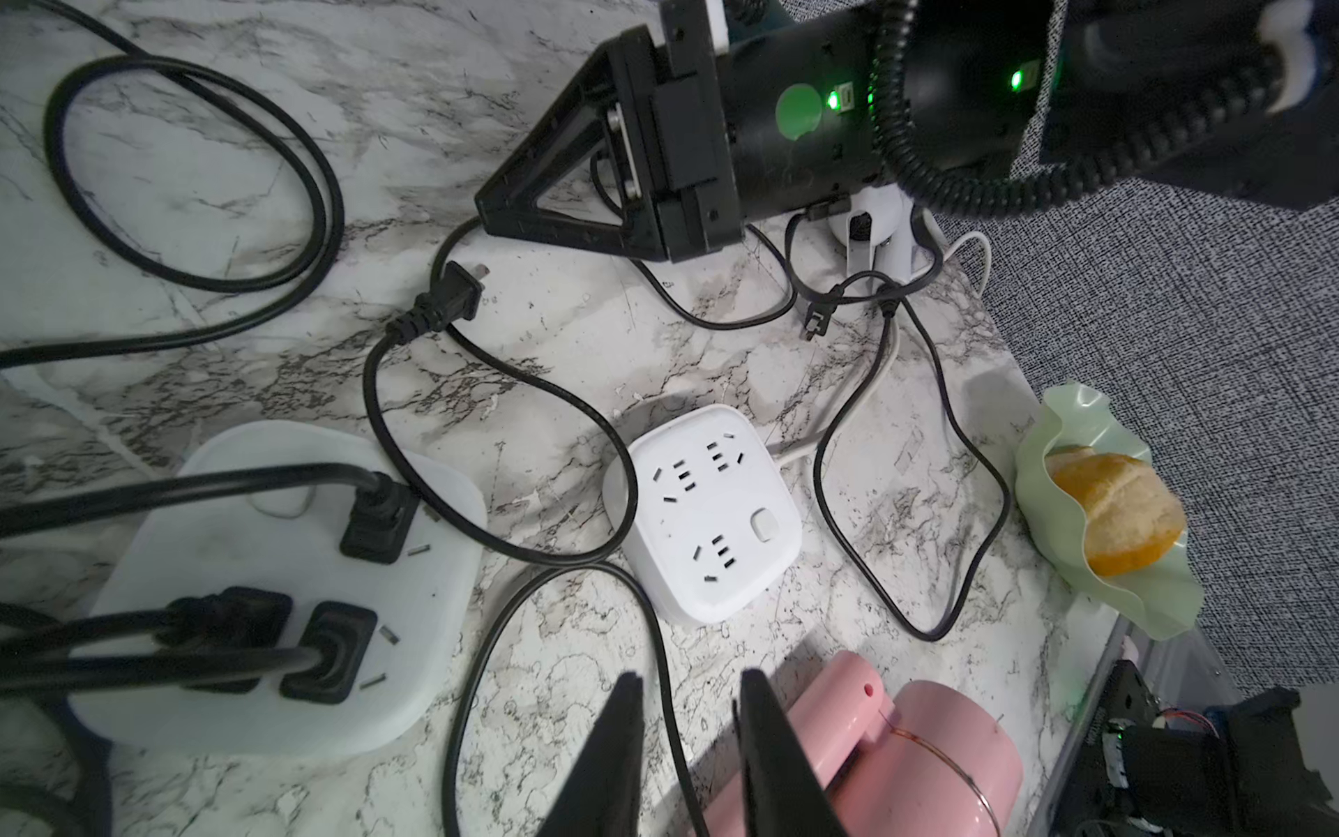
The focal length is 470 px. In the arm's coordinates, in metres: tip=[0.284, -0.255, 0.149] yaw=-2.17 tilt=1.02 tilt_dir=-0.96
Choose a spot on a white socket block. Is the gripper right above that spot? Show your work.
White socket block: at (713, 538)
Spot straight below the gripper: (684, 691)
Gap right in the image ≈ 0.077 m
Gap up in the image ≈ 0.060 m
Image right, in the arm's axes = (cos(yaw), sin(yaw)) = (cos(-2.17), sin(-2.17)) = (-0.564, -0.826)
Image up, in the arm's axes = (-sin(yaw), cos(yaw)) = (0.826, -0.564)
Move = gap right × image right + gap up × image up = 0.077 × (-0.564, -0.826) + 0.060 × (0.826, -0.564) = (0.006, -0.097) m
New position = tip + move = (0.284, -0.255) + (0.006, -0.097) = (0.290, -0.352) m
Length of the move = √(0.006² + (-0.097)²) = 0.097 m
Lined up (within 0.02 m)? 0.097 ≥ 0.02, so no
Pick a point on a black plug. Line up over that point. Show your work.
Black plug: at (448, 303)
Spot straight below the gripper: (684, 691)
Gap right in the image ≈ -0.062 m
Gap up in the image ≈ 0.148 m
Image right, in the arm's axes = (cos(yaw), sin(yaw)) = (cos(-2.17), sin(-2.17)) = (-0.564, -0.826)
Image up, in the arm's axes = (-sin(yaw), cos(yaw)) = (0.826, -0.564)
Move = gap right × image right + gap up × image up = -0.062 × (-0.564, -0.826) + 0.148 × (0.826, -0.564) = (0.157, -0.032) m
New position = tip + move = (0.284, -0.255) + (0.157, -0.032) = (0.441, -0.287) m
Length of the move = √(0.157² + (-0.032)²) = 0.160 m
Already lined up (within 0.02 m)? 0.160 ≥ 0.02, so no
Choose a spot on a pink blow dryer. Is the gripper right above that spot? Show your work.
Pink blow dryer: at (932, 780)
Spot straight below the gripper: (684, 691)
Gap right in the image ≈ 0.178 m
Gap up in the image ≈ -0.041 m
Image right, in the arm's axes = (cos(yaw), sin(yaw)) = (cos(-2.17), sin(-2.17)) = (-0.564, -0.826)
Image up, in the arm's axes = (-sin(yaw), cos(yaw)) = (0.826, -0.564)
Move = gap right × image right + gap up × image up = 0.178 × (-0.564, -0.826) + (-0.041) × (0.826, -0.564) = (-0.134, -0.124) m
New position = tip + move = (0.284, -0.255) + (-0.134, -0.124) = (0.150, -0.379) m
Length of the move = √((-0.134)² + (-0.124)²) = 0.183 m
Lined up (within 0.02 m)? 0.183 ≥ 0.02, so no
